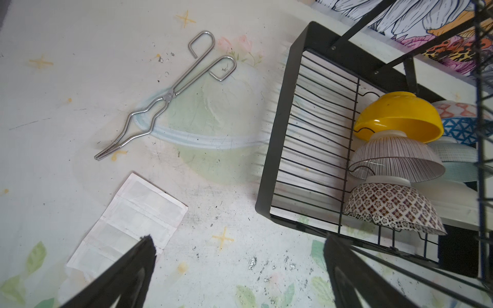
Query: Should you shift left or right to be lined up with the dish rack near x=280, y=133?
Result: right
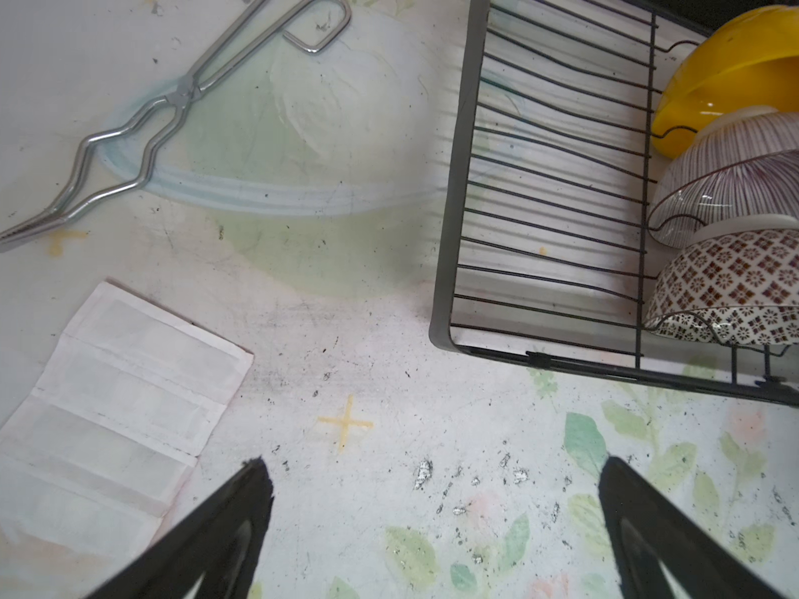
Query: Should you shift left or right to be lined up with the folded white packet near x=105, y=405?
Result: left
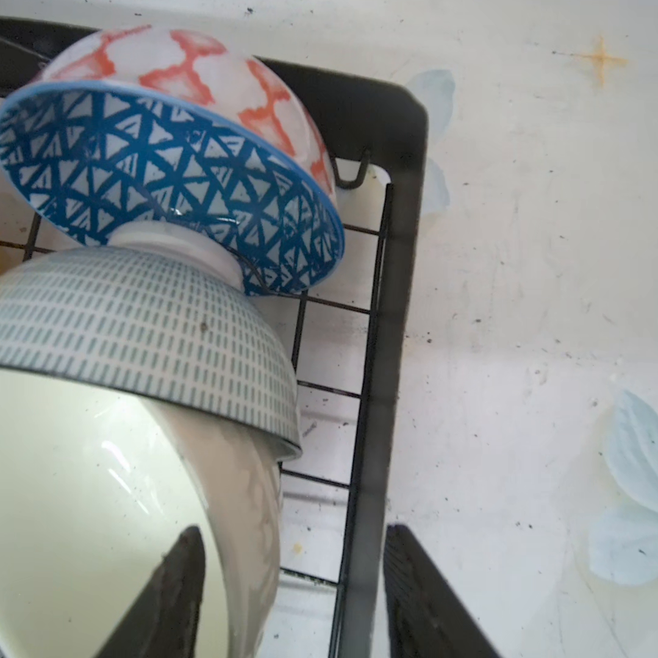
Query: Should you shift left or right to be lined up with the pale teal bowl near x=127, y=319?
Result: left
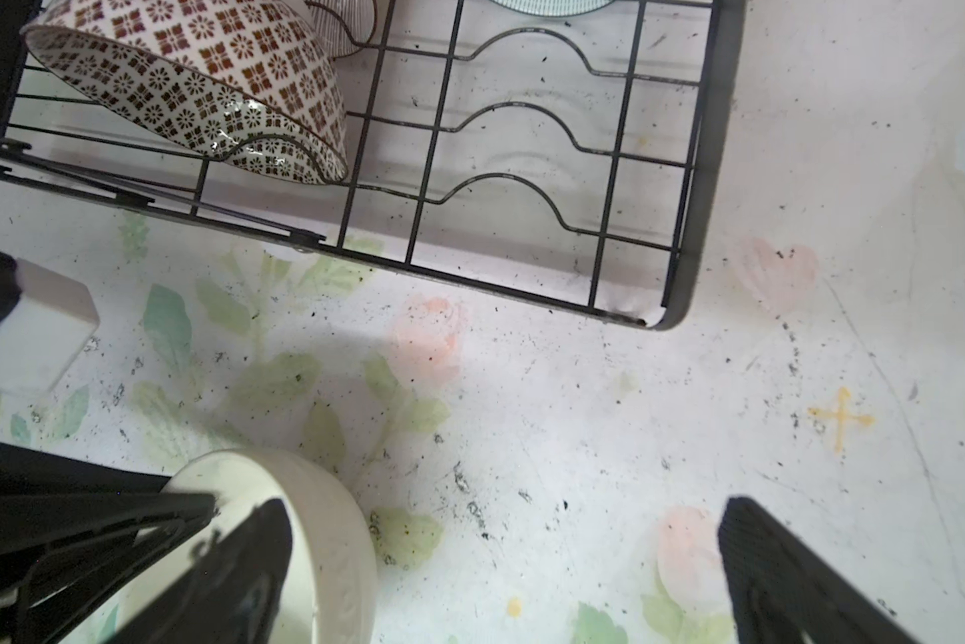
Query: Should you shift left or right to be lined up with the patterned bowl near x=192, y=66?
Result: left
